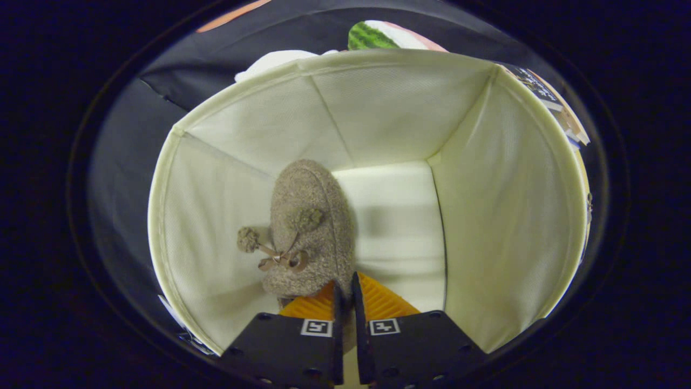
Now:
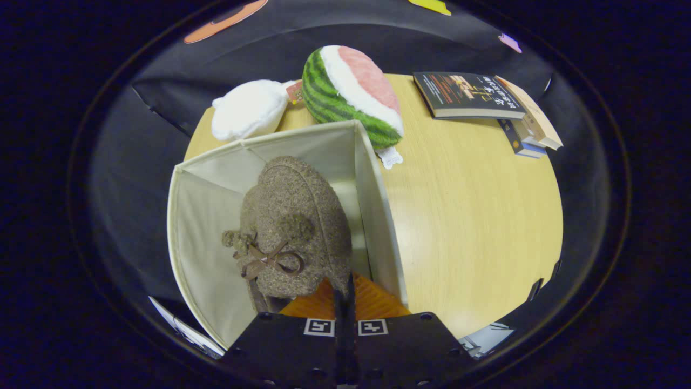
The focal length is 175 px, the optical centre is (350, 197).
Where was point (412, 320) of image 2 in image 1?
on the gripper
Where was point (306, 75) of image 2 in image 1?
[357, 41]
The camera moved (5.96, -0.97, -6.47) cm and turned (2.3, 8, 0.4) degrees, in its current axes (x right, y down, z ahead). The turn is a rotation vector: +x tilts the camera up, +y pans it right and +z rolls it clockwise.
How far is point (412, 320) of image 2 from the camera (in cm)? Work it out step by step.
In image 1: it moves with the camera, so can't triangulate
Depth by eye ≈ 5.7 cm
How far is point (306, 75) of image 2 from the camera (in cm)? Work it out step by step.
In image 1: (357, 41)
Lens distortion: too large to triangulate
Depth by eye ≈ 20.7 cm
